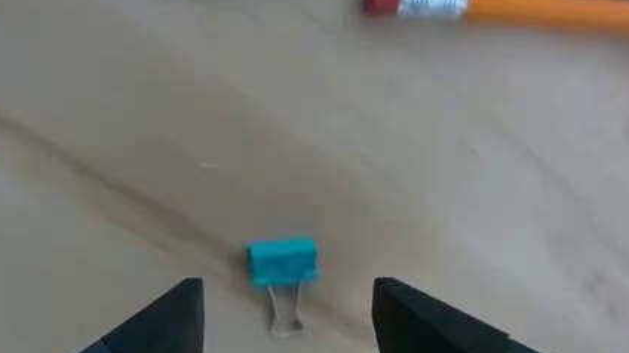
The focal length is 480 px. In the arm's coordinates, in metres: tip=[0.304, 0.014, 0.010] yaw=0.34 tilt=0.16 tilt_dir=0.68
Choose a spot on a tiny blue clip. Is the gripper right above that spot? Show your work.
Tiny blue clip: pixel (282, 261)
Where the gripper would land: (281, 282)
Gap right in the picture ~ 0.000 m
Gap up in the picture ~ 0.005 m
Picture right, in the arm's axes = (cos(yaw), sin(yaw)) = (cos(0.34), sin(0.34)) = (0.943, 0.333)
Picture up, in the arm's axes = (-sin(yaw), cos(yaw)) = (-0.333, 0.943)
Move = gap right * picture right + gap up * picture up = 0.000 * (0.943, 0.333) + 0.005 * (-0.333, 0.943) = (-0.002, 0.005) m
Target = tip + move = (0.304, 0.014) + (-0.002, 0.005) = (0.302, 0.019) m
Distance to move = sqrt((-0.002)**2 + 0.005**2) = 0.005 m
Lined up (within 0.02 m)? 0.005 < 0.02, so yes
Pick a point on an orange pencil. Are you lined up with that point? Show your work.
Orange pencil: pixel (539, 9)
Where the gripper would land: (281, 282)
Gap right in the picture ~ 0.056 m
Gap up in the picture ~ 0.062 m
Picture right, in the arm's axes = (cos(yaw), sin(yaw)) = (cos(0.34), sin(0.34)) = (0.943, 0.333)
Picture up, in the arm's axes = (-sin(yaw), cos(yaw)) = (-0.333, 0.943)
Move = gap right * picture right + gap up * picture up = 0.056 * (0.943, 0.333) + 0.062 * (-0.333, 0.943) = (0.032, 0.077) m
Target = tip + move = (0.304, 0.014) + (0.032, 0.077) = (0.336, 0.091) m
Distance to move = sqrt(0.032**2 + 0.077**2) = 0.083 m
Lined up (within 0.02 m)? 0.083 >= 0.02, so no
